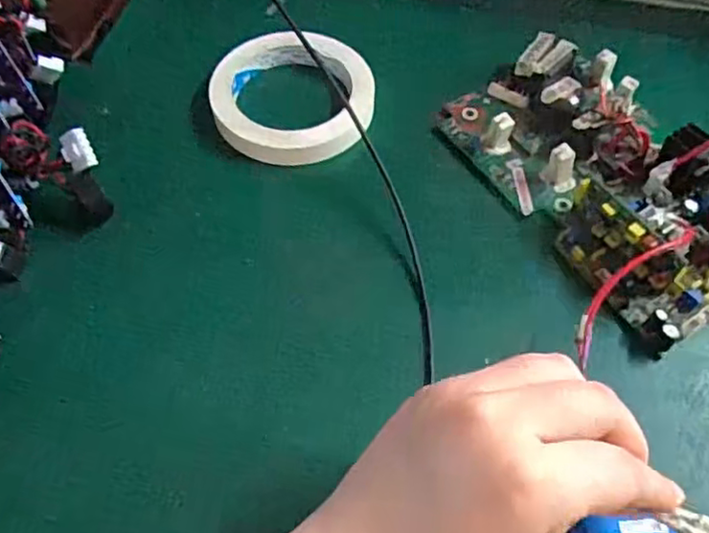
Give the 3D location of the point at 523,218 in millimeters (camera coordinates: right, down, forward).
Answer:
(99, -28, 385)

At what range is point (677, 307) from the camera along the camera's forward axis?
13.72 inches

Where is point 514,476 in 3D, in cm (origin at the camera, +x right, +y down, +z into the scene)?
(4.6, 6.1, 19.1)

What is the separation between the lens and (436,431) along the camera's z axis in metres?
0.21

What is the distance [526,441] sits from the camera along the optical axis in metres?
0.20

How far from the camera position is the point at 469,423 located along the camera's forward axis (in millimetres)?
204

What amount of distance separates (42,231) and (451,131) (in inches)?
9.86

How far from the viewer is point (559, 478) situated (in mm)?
193

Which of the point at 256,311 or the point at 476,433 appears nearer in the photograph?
the point at 476,433

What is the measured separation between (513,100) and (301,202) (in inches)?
5.99

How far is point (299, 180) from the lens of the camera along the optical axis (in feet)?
1.36

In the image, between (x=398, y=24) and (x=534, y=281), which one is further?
(x=398, y=24)

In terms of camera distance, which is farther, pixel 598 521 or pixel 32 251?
pixel 32 251

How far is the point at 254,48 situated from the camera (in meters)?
0.45

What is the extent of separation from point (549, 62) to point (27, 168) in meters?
0.31

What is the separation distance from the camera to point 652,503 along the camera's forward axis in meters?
0.22

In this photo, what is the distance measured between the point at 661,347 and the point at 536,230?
0.301 ft

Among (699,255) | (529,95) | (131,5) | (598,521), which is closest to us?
(598,521)

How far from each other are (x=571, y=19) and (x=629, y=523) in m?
0.38

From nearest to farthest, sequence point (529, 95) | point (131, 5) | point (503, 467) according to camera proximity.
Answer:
point (503, 467), point (529, 95), point (131, 5)

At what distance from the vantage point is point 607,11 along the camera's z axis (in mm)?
487

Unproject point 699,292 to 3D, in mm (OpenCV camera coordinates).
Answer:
(182, 14, 348)

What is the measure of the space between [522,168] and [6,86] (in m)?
0.30
